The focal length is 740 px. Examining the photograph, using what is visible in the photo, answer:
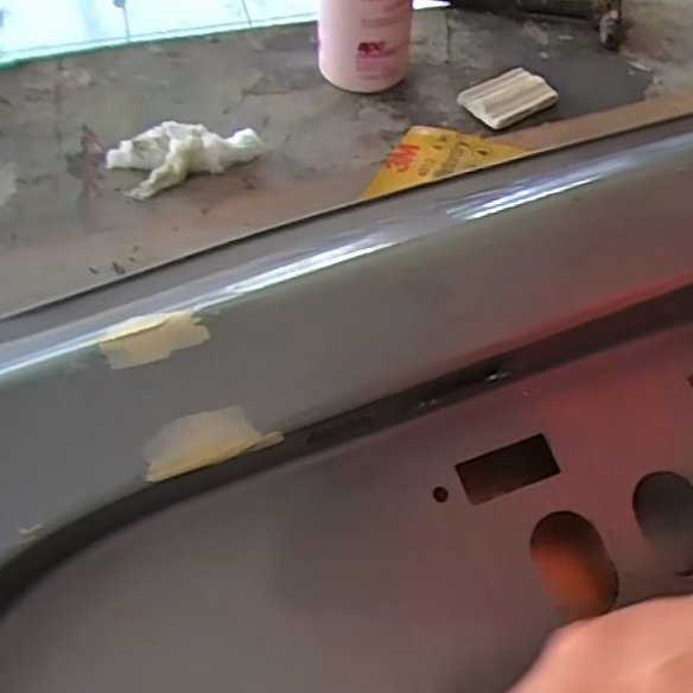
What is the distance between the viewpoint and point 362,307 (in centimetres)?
33.9

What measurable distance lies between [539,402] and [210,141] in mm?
329

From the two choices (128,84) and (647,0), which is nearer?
(128,84)

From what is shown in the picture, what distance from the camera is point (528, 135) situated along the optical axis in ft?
1.917

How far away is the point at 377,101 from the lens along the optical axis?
24.65 inches

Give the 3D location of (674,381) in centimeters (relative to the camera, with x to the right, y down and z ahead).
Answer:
(17.5, 1.9, 39.2)

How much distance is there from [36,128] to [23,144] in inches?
0.75

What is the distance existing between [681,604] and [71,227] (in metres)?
0.457

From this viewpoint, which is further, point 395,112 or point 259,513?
point 395,112

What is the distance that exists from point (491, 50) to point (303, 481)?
482 mm

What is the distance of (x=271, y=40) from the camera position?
68.3cm

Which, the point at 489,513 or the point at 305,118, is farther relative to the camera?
the point at 305,118

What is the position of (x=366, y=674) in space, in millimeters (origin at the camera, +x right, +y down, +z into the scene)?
(9, 157, 352)

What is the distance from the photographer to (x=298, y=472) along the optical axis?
36.6 cm

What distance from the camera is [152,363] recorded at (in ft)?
1.072

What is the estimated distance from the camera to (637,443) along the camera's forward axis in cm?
38.0

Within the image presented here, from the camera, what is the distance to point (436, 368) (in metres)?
0.337

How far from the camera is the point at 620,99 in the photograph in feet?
2.048

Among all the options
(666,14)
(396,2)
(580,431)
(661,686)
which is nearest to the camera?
(661,686)

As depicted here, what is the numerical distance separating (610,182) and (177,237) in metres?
0.296

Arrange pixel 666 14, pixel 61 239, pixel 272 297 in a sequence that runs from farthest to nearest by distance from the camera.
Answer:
pixel 666 14, pixel 61 239, pixel 272 297

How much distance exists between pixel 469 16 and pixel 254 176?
30.0 cm

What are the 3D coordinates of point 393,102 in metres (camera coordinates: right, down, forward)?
(0.040, -0.207, 0.626)
